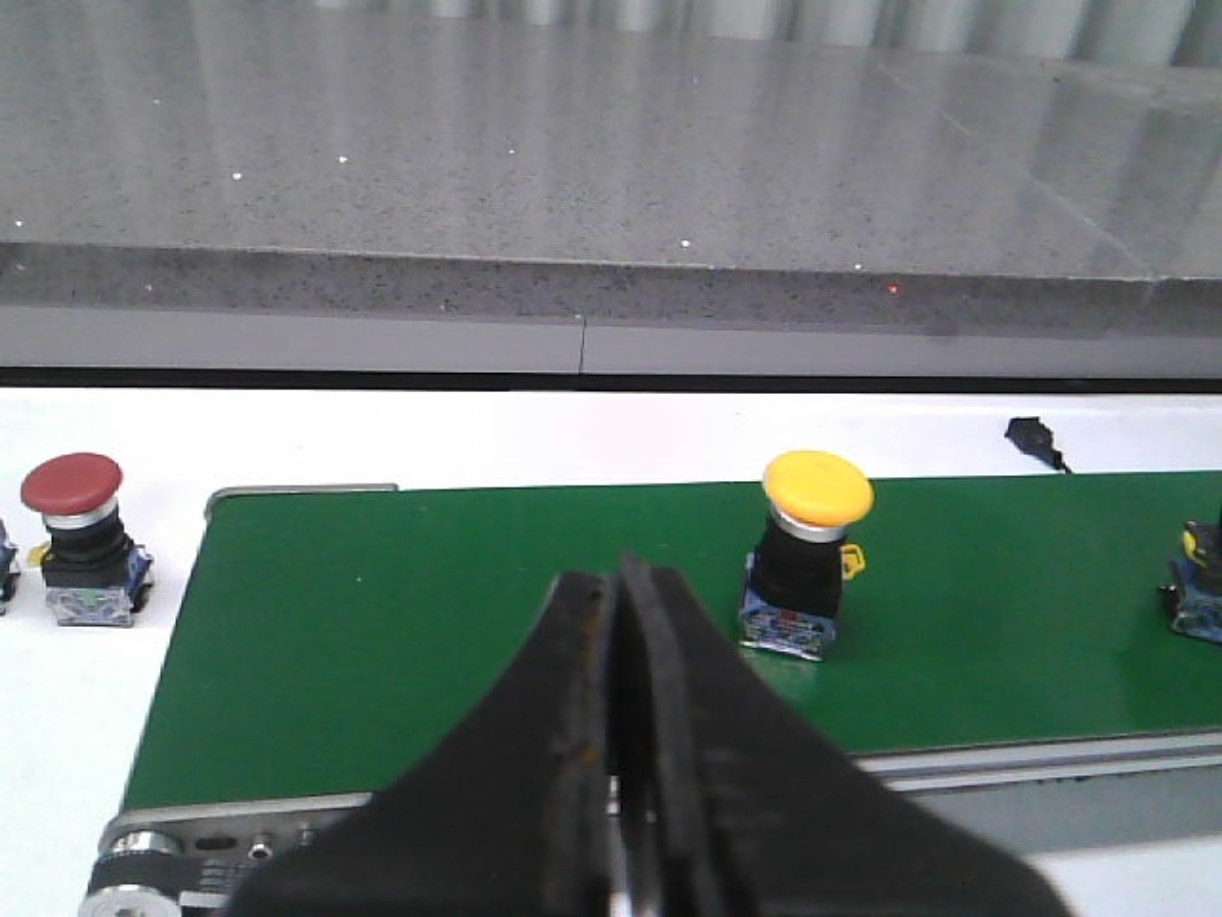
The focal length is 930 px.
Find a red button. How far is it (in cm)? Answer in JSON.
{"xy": [69, 486], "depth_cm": 39.5}
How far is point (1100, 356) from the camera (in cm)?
67.1
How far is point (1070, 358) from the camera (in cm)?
66.9
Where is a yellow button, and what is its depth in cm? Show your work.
Location: (816, 488)
Endpoints: (764, 489), (871, 489)
Apparent size = 871 - 764 = 107 px
True size: about 3.8 cm
Depth = focal length * true size / apparent size = 930 * 3.8 / 107 = 33.0 cm
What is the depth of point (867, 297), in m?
0.604
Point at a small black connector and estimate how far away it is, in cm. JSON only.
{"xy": [1028, 434], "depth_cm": 61.4}
